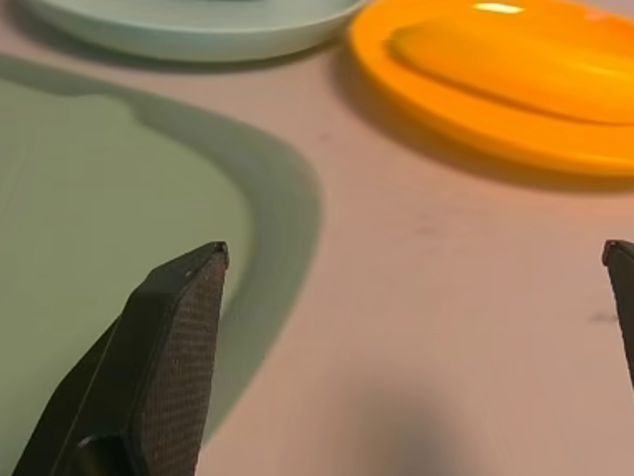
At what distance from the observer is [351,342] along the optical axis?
0.21 metres

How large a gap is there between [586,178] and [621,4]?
250mm

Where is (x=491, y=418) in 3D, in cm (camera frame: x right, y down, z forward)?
(5.1, 5.3, 19.0)

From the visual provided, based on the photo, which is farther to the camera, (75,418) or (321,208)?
(321,208)

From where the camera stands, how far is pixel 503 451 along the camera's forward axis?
0.597 ft

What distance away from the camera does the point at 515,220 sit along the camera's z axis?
0.27 meters

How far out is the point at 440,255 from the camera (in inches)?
9.67

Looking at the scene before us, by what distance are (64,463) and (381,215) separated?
19.4 cm

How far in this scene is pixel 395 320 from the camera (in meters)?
0.22

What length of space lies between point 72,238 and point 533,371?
16.0 cm

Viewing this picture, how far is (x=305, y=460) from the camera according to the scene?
0.17 meters

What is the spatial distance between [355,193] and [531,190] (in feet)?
0.26

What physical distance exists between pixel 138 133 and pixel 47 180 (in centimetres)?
4.7

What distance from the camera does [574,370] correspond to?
20.8cm

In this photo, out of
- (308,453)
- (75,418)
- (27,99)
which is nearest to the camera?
(75,418)

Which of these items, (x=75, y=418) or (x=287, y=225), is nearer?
(x=75, y=418)

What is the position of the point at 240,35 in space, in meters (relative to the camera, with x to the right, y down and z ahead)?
(-0.035, -0.094, 0.307)

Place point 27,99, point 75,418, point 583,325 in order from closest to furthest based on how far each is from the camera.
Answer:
point 75,418 → point 583,325 → point 27,99

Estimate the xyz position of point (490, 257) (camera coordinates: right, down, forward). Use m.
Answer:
(0.066, 0.007, 0.247)

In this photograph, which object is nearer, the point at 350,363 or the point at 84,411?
the point at 84,411

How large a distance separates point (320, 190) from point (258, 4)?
0.560ft

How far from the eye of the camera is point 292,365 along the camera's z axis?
0.20 m

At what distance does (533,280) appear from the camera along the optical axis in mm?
239
